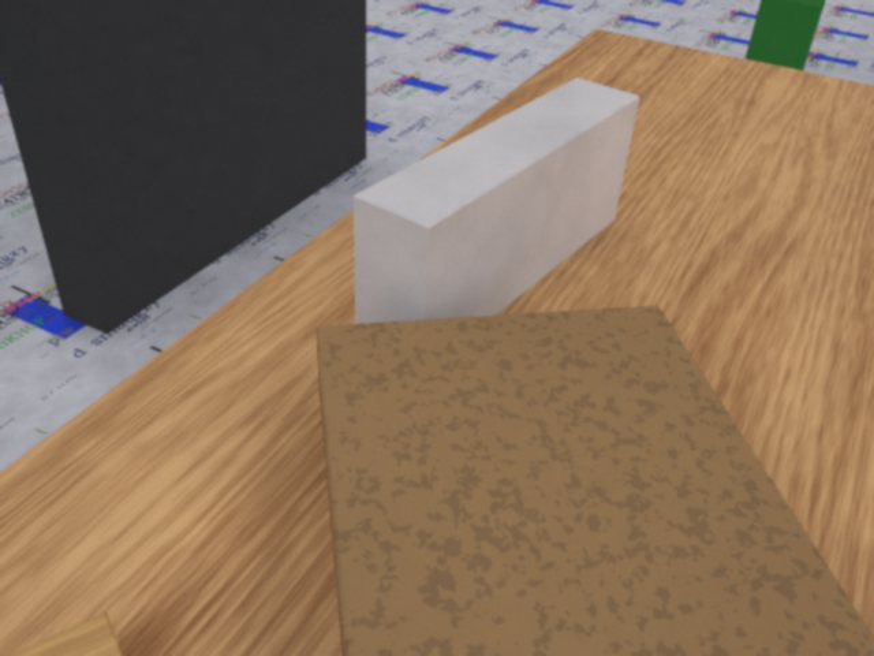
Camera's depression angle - 37°
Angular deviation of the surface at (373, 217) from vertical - 0°
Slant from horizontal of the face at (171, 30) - 90°
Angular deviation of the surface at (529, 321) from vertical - 90°
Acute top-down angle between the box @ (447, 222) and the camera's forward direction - 35°
